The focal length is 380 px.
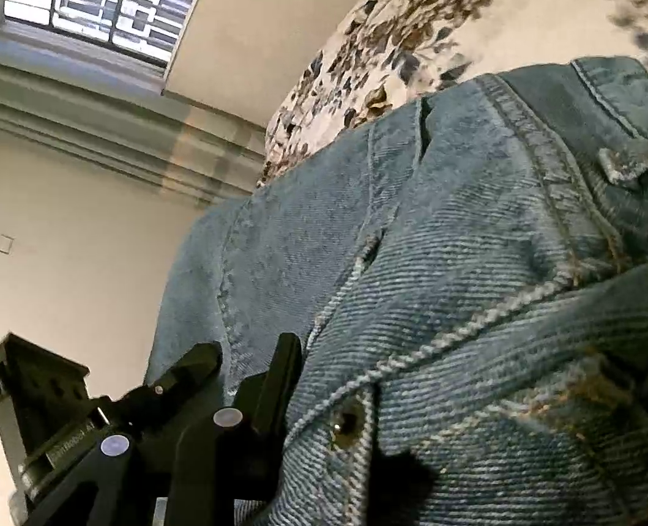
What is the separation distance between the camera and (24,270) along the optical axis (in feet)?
4.63

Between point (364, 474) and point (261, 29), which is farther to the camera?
point (261, 29)

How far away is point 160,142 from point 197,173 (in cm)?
26.2

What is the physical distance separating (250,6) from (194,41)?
0.937 feet

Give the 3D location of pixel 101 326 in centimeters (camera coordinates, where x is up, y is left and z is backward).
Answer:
(-30.8, 106.2, -156.4)

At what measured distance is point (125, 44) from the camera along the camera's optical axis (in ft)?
4.82

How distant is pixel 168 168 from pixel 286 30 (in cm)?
92.7

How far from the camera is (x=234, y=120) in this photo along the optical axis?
1622 millimetres

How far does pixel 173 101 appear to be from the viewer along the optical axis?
1.48 m

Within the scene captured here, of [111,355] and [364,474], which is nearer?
[364,474]

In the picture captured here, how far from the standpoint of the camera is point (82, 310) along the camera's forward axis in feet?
5.03

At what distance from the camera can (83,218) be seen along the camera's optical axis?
5.562ft

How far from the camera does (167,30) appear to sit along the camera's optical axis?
141.9cm

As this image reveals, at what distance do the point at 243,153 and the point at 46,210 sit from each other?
1115 mm

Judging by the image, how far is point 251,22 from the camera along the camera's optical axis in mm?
1190

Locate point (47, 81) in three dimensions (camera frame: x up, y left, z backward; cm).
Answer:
(82.9, 130.7, -125.5)

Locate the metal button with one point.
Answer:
[345, 425]

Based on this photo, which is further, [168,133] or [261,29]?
[168,133]
